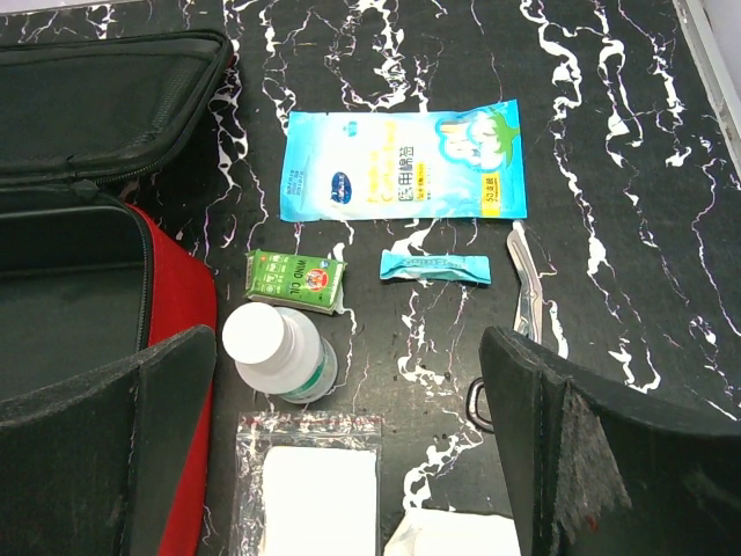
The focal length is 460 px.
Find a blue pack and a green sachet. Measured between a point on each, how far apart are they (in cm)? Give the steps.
Blue pack: at (368, 165), depth ≈ 33.2 cm
Green sachet: at (290, 280), depth ≈ 29.7 cm
Difference across the image ≈ 9.9 cm
Depth difference = 33.2 − 29.7 = 3.5 cm
Total distance = √(difference across the image² + depth difference²) = √(9.9² + 3.5²) = 10.5 cm
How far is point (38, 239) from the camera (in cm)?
28.8
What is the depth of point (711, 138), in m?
0.331
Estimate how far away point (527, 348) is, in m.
0.115
